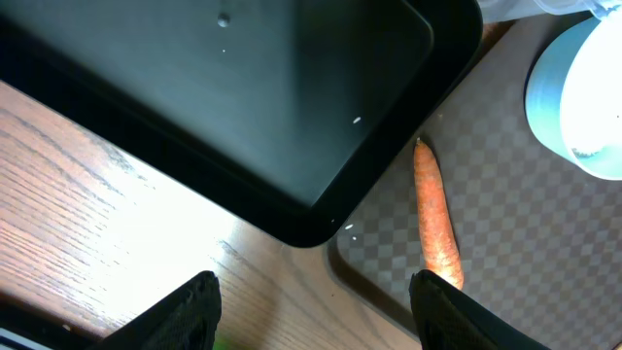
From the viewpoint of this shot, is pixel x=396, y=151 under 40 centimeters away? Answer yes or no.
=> yes
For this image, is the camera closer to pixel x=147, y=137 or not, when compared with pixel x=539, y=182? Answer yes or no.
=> yes
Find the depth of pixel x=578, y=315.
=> 32.2 centimeters
